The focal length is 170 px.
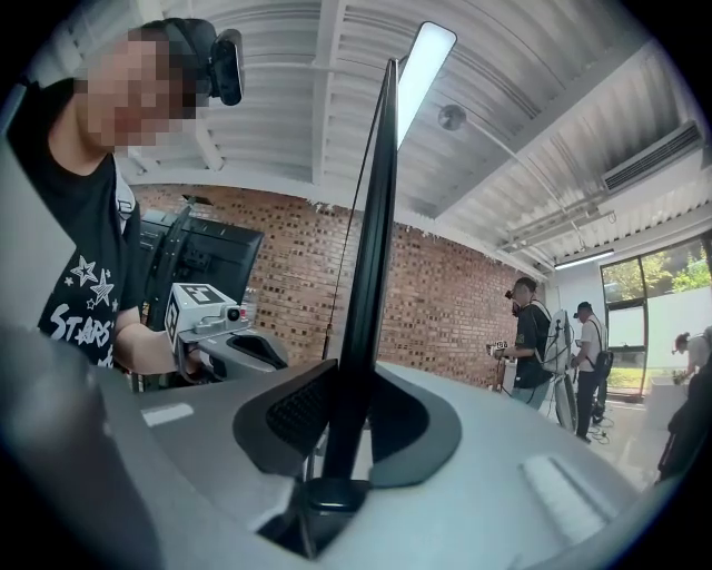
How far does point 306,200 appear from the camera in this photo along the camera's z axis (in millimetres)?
1639

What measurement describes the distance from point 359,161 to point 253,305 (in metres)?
1.698

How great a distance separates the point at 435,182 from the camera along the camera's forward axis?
156.9 cm

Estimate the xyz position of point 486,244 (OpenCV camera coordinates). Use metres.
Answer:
(1.931, -0.549, 2.113)

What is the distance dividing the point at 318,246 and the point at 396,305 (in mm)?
975

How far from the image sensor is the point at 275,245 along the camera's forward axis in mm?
1506

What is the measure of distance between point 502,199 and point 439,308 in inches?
58.78

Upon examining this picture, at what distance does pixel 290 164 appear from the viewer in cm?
163.0

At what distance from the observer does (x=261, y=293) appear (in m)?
1.415

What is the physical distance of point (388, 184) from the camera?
0.098m

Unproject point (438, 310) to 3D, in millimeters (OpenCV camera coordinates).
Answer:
(922, 326, 1773)

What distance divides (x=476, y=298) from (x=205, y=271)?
106.99 inches

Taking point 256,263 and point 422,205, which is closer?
point 256,263

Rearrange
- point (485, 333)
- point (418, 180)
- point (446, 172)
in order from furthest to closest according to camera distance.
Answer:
point (485, 333)
point (418, 180)
point (446, 172)

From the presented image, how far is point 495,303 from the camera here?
198.7 centimetres

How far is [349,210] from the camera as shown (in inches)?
67.65

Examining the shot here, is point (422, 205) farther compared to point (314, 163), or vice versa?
point (422, 205)

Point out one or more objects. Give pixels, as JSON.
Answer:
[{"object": "long strip light", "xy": [423, 62]}]
